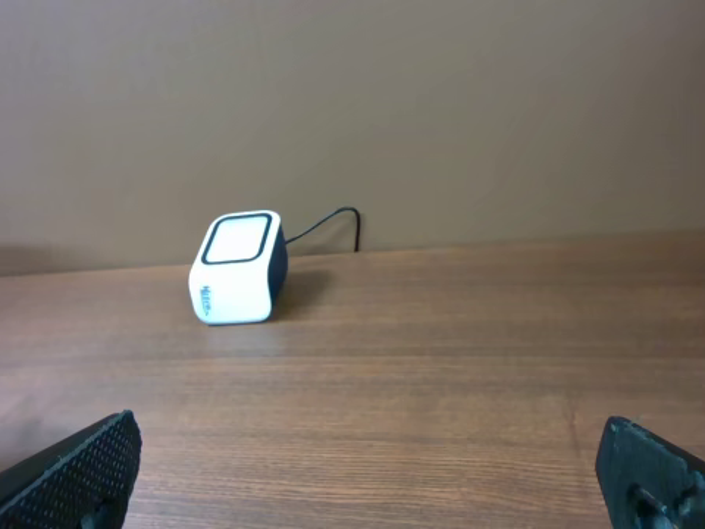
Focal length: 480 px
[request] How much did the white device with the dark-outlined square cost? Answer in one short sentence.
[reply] I can't tell its price from the photo.
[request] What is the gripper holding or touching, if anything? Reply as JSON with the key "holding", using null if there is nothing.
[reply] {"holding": null}
[request] Estimate the distance between the camera and point (573,329). Round it.
[reply] 42 cm
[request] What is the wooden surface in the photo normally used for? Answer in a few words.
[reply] Putting things on
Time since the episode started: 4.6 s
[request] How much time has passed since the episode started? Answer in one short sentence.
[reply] 4.6 s have passed since the episode started.
[request] distance camera the scanner seen at (240,268)
Round it.
[reply] 50 cm
[request] How far is point (488,365) from me, looking through this camera? Round it.
[reply] 39 cm
